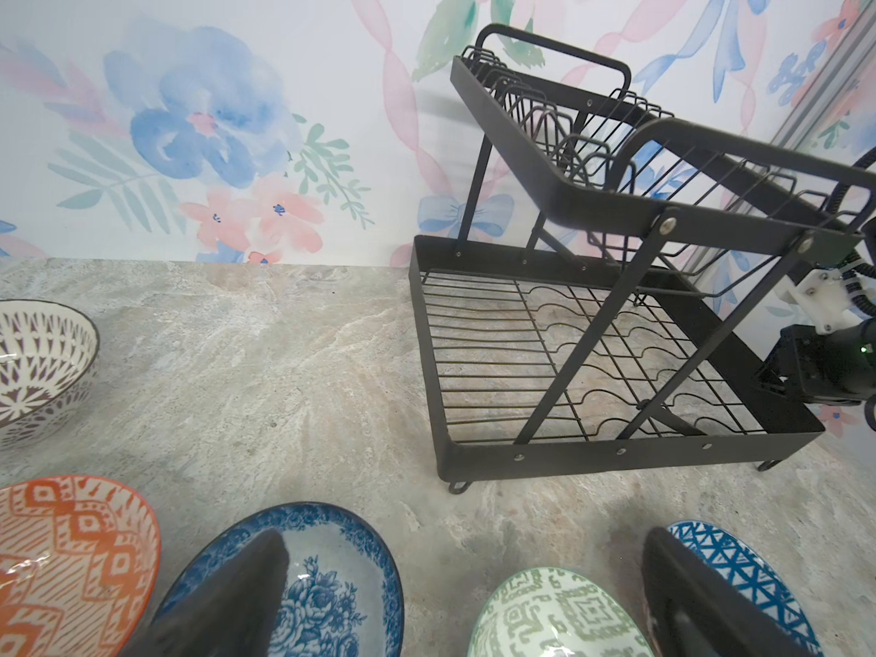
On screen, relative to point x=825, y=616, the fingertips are higher.
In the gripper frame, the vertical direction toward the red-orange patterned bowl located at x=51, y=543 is down.
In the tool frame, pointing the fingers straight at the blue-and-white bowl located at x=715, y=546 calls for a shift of 20.0 cm to the right and 17.8 cm down.
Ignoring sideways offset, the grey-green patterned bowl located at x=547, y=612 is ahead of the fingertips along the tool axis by 8.1 cm.
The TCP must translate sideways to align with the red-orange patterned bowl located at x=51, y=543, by 23.6 cm to the left.
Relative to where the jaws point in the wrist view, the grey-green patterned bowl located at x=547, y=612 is 17.6 cm down.
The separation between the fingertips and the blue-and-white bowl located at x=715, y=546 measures 29.6 cm.
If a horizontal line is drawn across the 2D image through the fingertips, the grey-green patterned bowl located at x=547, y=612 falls below it.
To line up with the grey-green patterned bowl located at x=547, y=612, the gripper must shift right.
